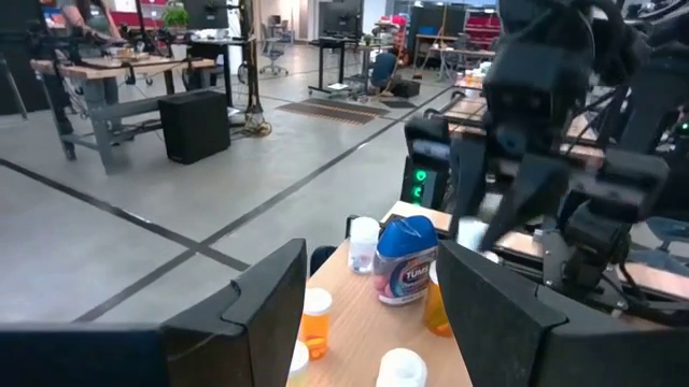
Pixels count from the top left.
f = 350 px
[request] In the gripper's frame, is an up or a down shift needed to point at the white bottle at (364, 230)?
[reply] down
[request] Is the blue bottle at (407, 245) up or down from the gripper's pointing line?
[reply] down
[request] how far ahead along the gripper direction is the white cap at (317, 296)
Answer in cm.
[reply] 15.6 cm
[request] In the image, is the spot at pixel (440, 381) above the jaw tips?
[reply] no
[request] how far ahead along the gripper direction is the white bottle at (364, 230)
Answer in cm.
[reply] 27.4 cm
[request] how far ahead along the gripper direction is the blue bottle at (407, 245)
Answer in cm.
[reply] 20.9 cm
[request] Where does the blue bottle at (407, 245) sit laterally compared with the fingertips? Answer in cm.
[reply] 4.9 cm to the right
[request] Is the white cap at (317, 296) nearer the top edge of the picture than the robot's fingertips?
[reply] no
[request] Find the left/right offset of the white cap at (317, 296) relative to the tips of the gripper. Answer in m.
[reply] 0.036 m to the left
